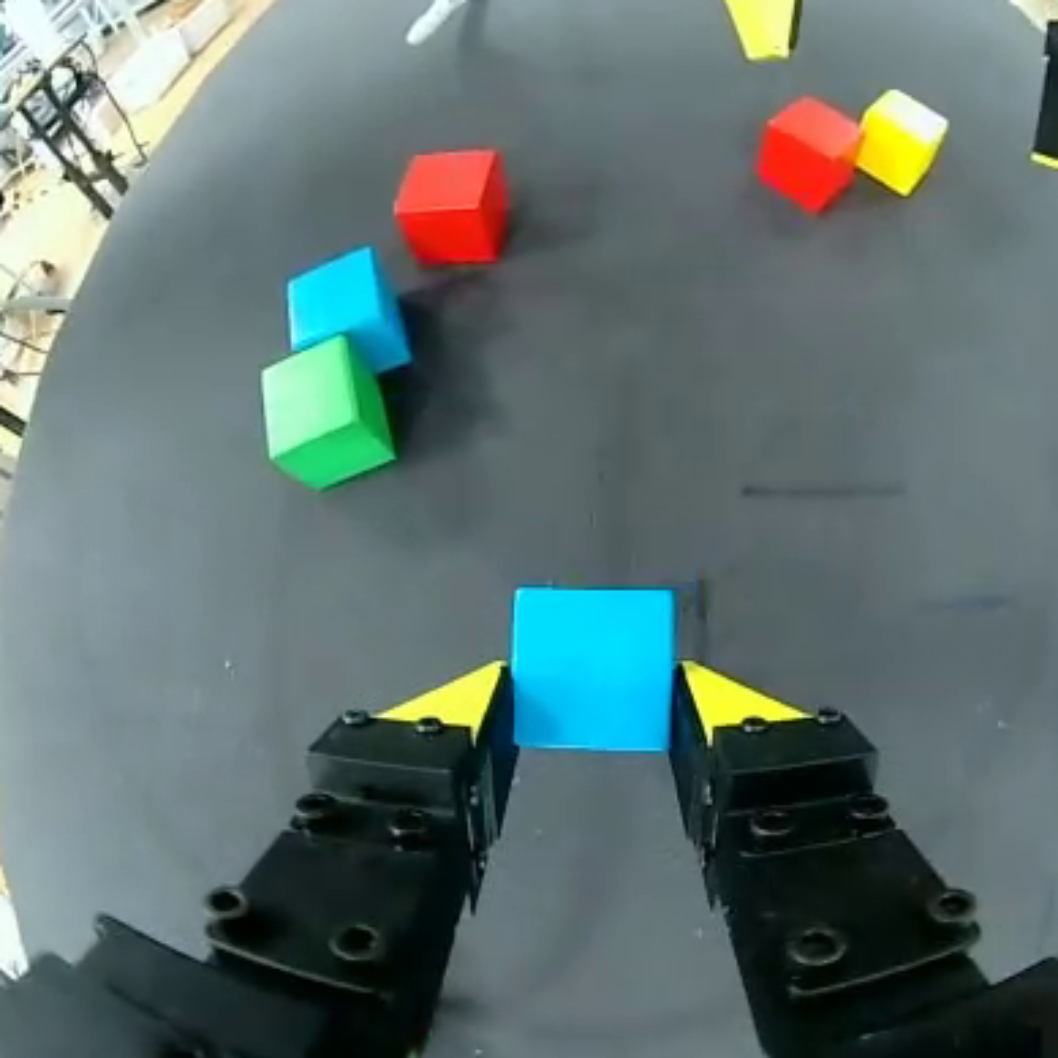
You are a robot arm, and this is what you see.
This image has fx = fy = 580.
1. Is the yellow cube near (901, 129)'s center x pixel coordinate less than the blue cube near (591, 651)'s?
no
2. Compared with the spot now at the image centre, does the green cube near (327, 428) slip out of the picture later or earlier when the camera turns right?
earlier
3. Using pixel coordinates with the origin at the top-left corner, does the yellow cube near (901, 129) have a larger x value than the green cube near (327, 428)?
yes
4. Once the picture is rotated 180 degrees, which would have the smaller top-origin y pixel value, the blue cube near (591, 651) or the green cube near (327, 428)?
the blue cube
